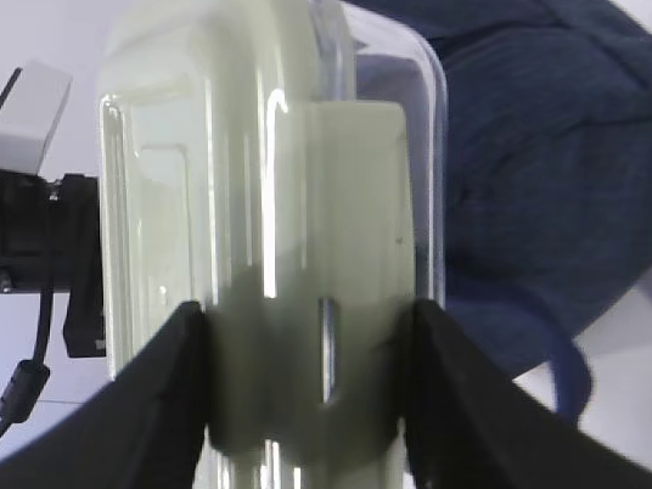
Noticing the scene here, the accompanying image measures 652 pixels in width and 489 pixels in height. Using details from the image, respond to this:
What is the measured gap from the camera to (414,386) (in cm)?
10.6

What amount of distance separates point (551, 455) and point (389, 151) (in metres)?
0.050

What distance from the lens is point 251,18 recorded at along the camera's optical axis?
0.098m

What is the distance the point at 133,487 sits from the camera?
67 mm

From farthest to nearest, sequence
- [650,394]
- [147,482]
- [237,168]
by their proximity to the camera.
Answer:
[650,394] → [237,168] → [147,482]

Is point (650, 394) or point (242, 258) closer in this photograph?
point (242, 258)

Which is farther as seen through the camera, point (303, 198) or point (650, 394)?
point (650, 394)

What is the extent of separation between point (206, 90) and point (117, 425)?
5.5 cm

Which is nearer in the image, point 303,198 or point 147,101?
point 303,198

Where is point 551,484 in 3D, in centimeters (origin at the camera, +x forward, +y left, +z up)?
(6.5, -2.3, -2.5)

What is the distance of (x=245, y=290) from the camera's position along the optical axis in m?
0.100

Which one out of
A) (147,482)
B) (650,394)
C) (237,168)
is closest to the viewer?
(147,482)

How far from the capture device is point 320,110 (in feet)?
0.300

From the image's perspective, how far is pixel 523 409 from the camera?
8.2 centimetres

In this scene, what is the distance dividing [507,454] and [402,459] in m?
0.042

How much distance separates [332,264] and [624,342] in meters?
0.327

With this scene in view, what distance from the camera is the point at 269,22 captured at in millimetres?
96

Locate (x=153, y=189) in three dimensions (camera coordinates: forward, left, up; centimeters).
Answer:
(13.4, 3.9, 1.3)

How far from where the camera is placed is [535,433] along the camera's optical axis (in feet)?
0.250

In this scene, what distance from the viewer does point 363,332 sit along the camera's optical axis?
0.323 feet

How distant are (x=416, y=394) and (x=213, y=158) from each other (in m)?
0.053

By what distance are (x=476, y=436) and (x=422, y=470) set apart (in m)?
0.031

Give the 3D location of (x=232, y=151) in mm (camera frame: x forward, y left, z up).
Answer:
(99, 16, 16)
